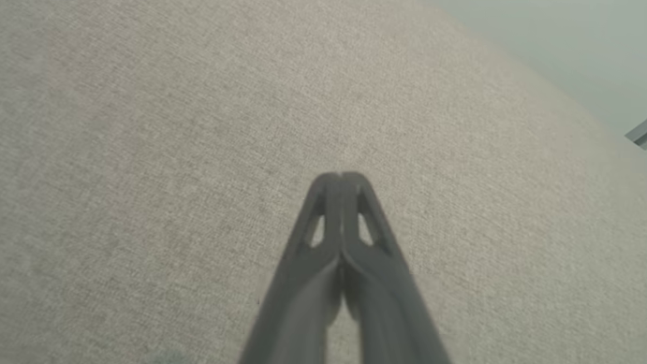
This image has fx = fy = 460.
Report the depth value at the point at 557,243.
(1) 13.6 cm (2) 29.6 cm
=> 2
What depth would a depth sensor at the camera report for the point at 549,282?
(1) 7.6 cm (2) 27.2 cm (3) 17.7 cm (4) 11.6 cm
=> 2
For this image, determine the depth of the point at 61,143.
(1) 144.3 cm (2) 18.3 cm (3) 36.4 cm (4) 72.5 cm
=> 2
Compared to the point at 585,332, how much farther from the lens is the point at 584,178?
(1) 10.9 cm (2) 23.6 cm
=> 1
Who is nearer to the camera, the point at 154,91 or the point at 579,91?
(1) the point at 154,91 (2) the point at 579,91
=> 1
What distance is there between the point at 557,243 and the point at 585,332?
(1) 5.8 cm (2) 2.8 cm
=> 1
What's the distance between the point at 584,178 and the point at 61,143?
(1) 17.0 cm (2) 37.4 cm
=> 2
